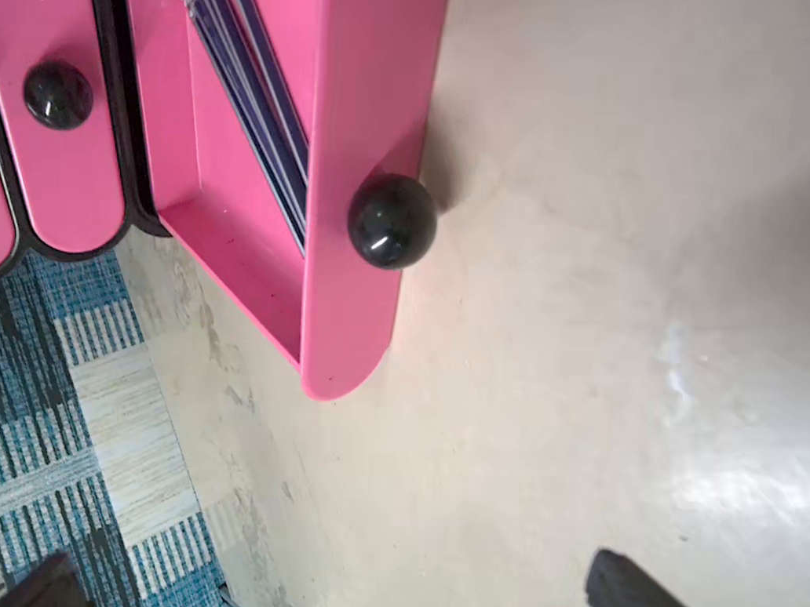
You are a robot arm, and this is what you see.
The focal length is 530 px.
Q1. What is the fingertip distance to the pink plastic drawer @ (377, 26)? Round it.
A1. That's about 14 cm.

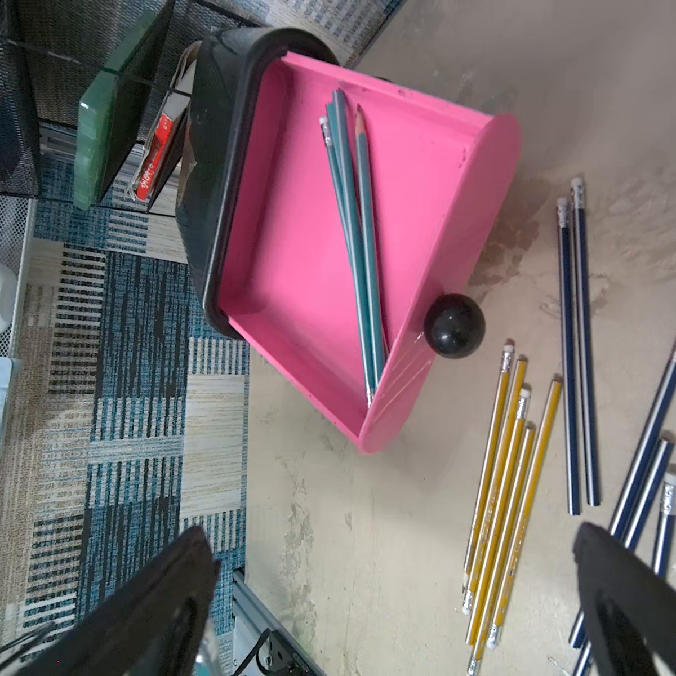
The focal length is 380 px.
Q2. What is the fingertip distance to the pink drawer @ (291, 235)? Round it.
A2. That's about 24 cm.

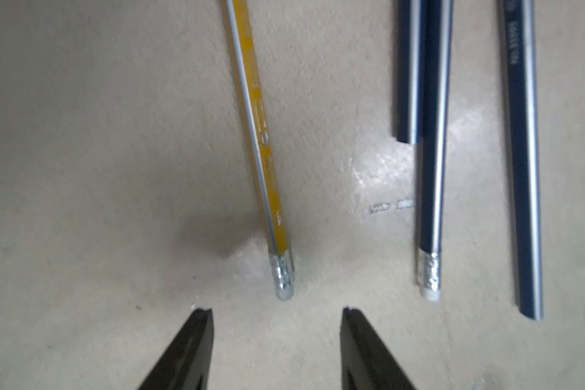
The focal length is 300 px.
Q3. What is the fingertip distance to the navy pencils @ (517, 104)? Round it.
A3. That's about 10 cm.

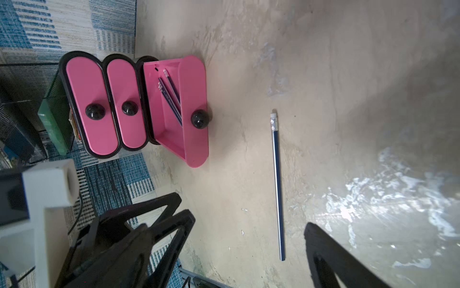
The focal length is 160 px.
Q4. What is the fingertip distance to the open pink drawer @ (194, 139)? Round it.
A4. That's about 20 cm.

